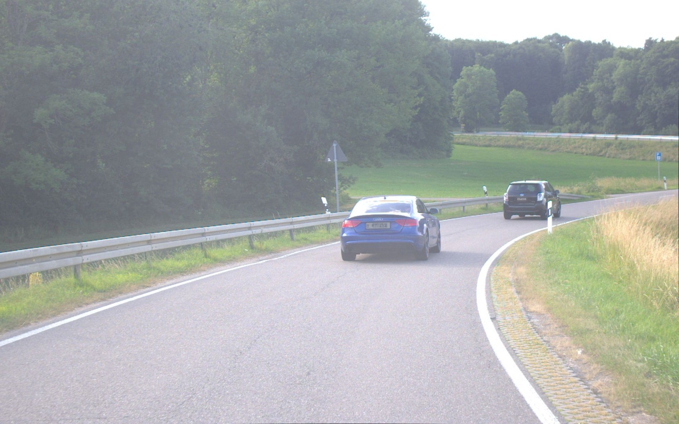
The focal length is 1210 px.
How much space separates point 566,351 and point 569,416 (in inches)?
146

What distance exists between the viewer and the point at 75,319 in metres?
14.8

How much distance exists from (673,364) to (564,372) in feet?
3.06

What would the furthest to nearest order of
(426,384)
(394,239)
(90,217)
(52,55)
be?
(90,217), (52,55), (394,239), (426,384)

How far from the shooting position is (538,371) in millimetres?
10760

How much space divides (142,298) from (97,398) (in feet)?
27.0

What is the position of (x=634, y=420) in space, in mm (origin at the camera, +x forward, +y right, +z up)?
(8742, 2142, -1529)

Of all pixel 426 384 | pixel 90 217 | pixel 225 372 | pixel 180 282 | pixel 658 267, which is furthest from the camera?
pixel 90 217

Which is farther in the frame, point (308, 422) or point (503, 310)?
point (503, 310)

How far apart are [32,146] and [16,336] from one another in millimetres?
60557

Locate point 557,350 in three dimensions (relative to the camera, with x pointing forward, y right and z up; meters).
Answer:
(12.14, 2.21, -1.42)

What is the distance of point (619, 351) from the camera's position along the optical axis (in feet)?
39.0

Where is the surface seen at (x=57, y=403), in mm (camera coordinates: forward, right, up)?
(8795, -2031, -1415)

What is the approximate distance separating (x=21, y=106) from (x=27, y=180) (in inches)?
210

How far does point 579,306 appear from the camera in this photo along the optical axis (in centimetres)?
1616

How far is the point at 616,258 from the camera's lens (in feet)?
83.1

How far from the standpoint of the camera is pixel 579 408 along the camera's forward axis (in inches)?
348

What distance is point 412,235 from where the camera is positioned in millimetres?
24124

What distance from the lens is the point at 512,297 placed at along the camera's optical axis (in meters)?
17.9

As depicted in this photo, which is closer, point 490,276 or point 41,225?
point 490,276

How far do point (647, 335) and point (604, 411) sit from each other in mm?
4004

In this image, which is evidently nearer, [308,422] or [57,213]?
[308,422]

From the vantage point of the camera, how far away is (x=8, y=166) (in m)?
71.0
